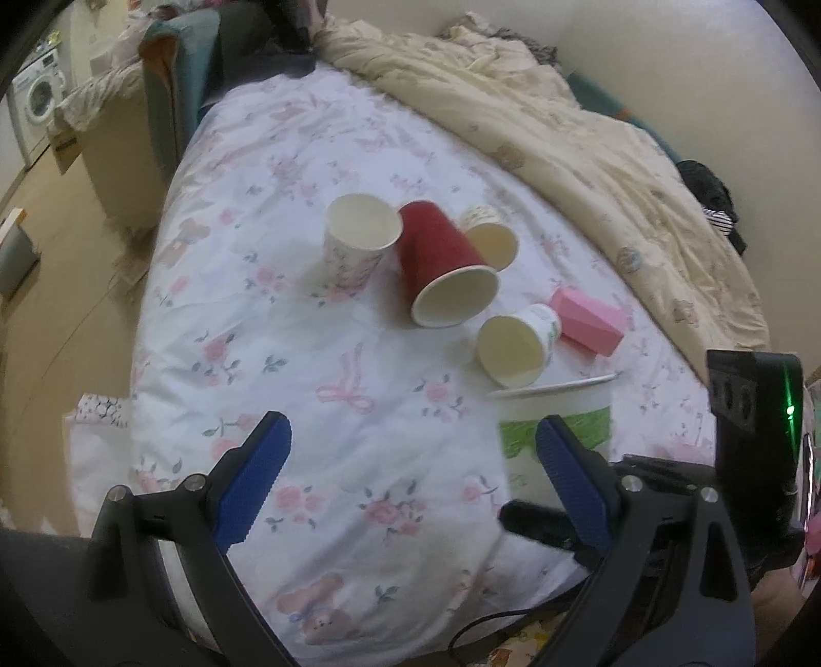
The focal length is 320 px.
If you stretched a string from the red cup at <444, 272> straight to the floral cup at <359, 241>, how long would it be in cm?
7.5 cm
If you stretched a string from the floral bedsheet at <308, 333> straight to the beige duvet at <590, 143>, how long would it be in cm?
86.5 cm
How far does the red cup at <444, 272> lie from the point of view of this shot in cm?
25.8 cm
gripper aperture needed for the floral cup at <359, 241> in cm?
6.0 cm
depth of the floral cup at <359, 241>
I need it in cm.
25.2 cm
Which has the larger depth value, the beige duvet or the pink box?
the beige duvet
